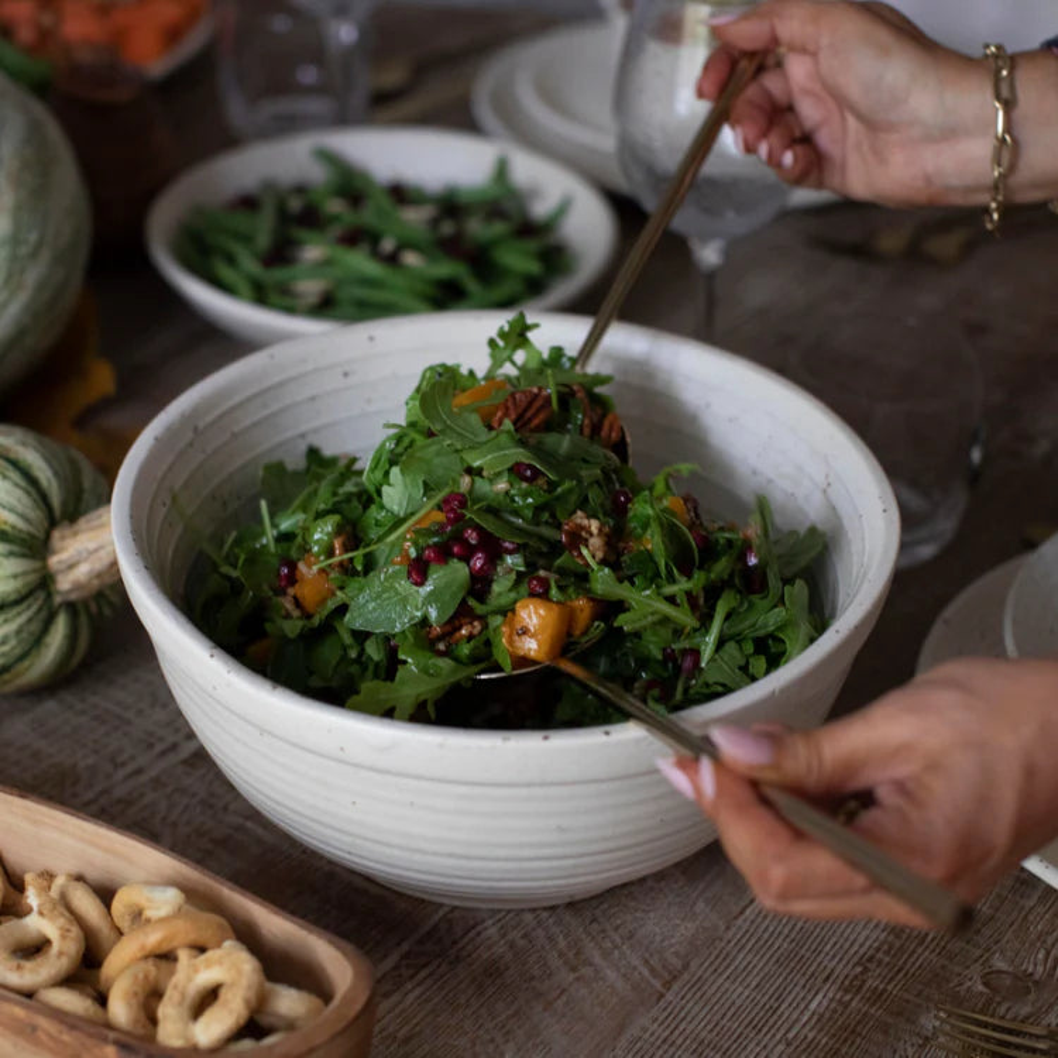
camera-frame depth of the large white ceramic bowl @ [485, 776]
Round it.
approx. 26 inches

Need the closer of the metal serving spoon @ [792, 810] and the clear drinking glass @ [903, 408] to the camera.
the metal serving spoon

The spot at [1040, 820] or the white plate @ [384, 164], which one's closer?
the spot at [1040, 820]

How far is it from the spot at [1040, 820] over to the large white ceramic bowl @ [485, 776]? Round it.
approx. 7 inches

